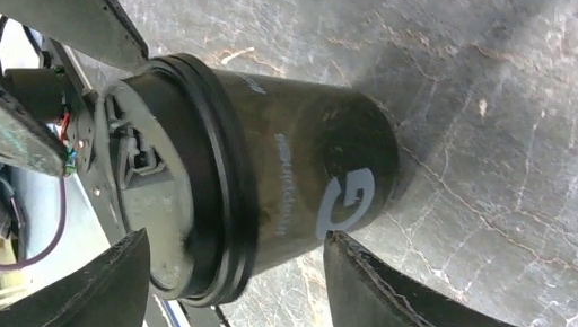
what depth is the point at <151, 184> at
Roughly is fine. approx. 155 mm
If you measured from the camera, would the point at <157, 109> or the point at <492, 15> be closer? the point at <157, 109>
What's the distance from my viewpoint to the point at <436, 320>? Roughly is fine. approx. 81 mm
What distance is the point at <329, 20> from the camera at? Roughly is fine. approx. 236 mm
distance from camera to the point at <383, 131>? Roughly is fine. approx. 208 mm
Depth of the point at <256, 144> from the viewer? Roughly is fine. approx. 150 mm
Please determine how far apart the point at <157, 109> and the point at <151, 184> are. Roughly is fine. approx. 26 mm
